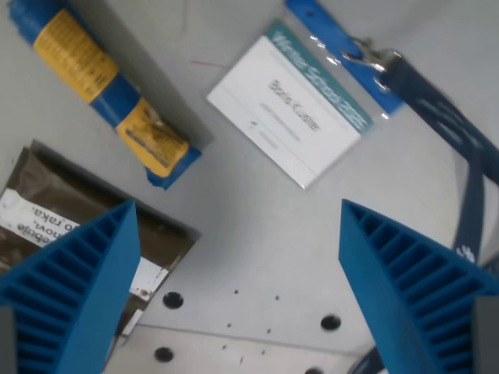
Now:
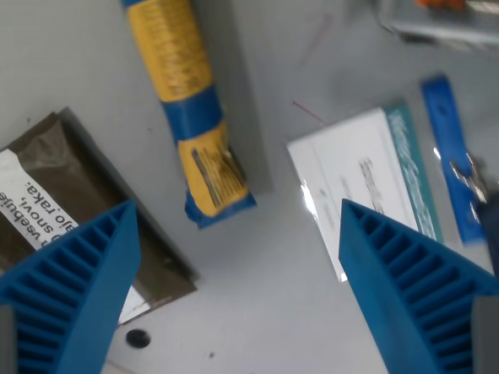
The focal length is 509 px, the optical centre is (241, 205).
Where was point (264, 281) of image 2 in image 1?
[245, 214]
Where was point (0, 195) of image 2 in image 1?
[19, 226]
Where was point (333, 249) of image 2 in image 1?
[284, 164]
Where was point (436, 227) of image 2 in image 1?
[360, 110]
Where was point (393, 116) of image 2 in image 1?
[276, 38]
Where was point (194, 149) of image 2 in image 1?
[127, 129]
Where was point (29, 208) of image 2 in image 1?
[42, 227]
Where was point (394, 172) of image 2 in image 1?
[300, 81]
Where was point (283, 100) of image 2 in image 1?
[184, 63]
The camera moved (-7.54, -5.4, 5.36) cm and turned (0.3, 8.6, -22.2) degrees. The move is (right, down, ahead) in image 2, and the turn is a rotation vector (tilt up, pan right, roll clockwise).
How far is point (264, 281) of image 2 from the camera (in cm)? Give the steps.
Match in image 1: (245, 214)
Lens distortion: small
Without the rotation = (245, 214) rotated by (-0.3, -8.6, 22.2) degrees = (166, 203)
Parallax in x = 166 - 264 = -98 px
Pixels from centre = 166 - 241 = -75 px
Depth = (focal length × move right - pixels from centre × move ahead) / parallax = (509 × (-7.54) - (-75) × 5.36) / (-98) = (-3837.86 - (-402)) / (-98) = -3435.86 / (-98) = 35.1 cm
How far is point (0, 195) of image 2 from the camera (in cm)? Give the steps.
Match in image 1: (19, 226)
Lens distortion: small
Without the rotation = (19, 226) rotated by (-0.3, -8.6, 22.2) degrees = (-68, 123)
Parallax in y = 123 - 195 = -72 px
Pixels from centre = 123 - 205 = -82 px
Depth = (focal length × move down - pixels from centre × move ahead) / parallax = (509 × (-5.4) - (-82) × 5.36) / (-72) = (-2748.6 - (-439.52)) / (-72) = -2309.08 / (-72) = 32.1 cm
